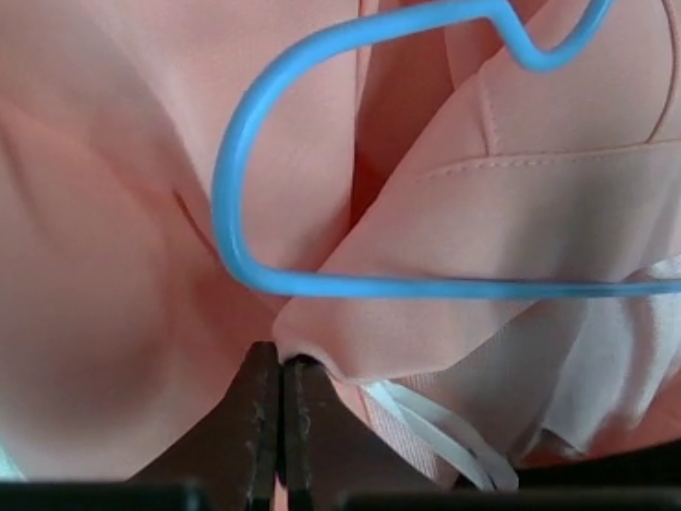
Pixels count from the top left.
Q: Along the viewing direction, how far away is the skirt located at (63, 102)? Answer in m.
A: Roughly 0.129 m from the viewpoint.
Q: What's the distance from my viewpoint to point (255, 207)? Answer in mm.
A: 141 mm from the camera.
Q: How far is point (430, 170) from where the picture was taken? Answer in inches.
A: Maybe 5.9 in.
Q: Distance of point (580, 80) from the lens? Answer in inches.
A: About 6.3 in from the camera.
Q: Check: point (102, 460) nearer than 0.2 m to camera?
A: Yes.
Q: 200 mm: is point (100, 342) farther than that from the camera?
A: No.
